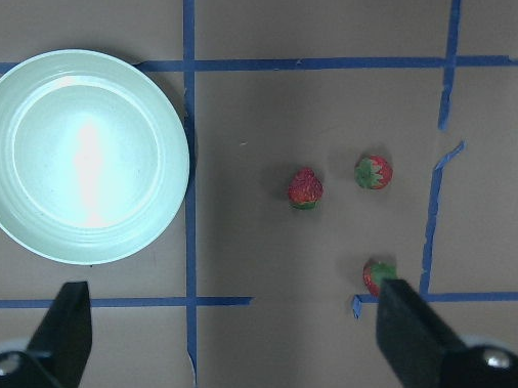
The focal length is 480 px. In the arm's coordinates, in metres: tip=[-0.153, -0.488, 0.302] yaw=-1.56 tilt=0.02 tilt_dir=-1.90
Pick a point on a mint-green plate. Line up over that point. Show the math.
Mint-green plate: at (80, 146)
Where the gripper would land: (210, 149)
Error right in the picture: about -0.122 m
Error up in the picture: about 0.006 m
Picture right, in the arm's axes = (cos(yaw), sin(yaw)) = (cos(-1.56), sin(-1.56)) = (0.011, -1.000)
Picture up, in the arm's axes = (-sin(yaw), cos(yaw)) = (1.000, 0.011)
Move = error right * picture right + error up * picture up = -0.122 * (0.011, -1.000) + 0.006 * (1.000, 0.011) = (0.005, 0.122) m
Target = tip + move = (-0.153, -0.488) + (0.005, 0.122) = (-0.148, -0.366) m
Length of the move = sqrt(0.005^2 + 0.122^2) = 0.122 m
Lined up before moving (within 0.02 m)? 0.122 >= 0.02, so no
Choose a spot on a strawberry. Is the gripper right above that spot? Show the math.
Strawberry: at (305, 188)
Where the gripper would land: (210, 149)
Error right in the picture: about 0.086 m
Error up in the picture: about -0.033 m
Picture right, in the arm's axes = (cos(yaw), sin(yaw)) = (cos(-1.56), sin(-1.56)) = (0.011, -1.000)
Picture up, in the arm's axes = (-sin(yaw), cos(yaw)) = (1.000, 0.011)
Move = error right * picture right + error up * picture up = 0.086 * (0.011, -1.000) + (-0.033) * (1.000, 0.011) = (-0.032, -0.086) m
Target = tip + move = (-0.153, -0.488) + (-0.032, -0.086) = (-0.185, -0.574) m
Length of the move = sqrt((-0.032)^2 + (-0.086)^2) = 0.092 m
Lined up (within 0.02 m)? 0.092 >= 0.02, so no
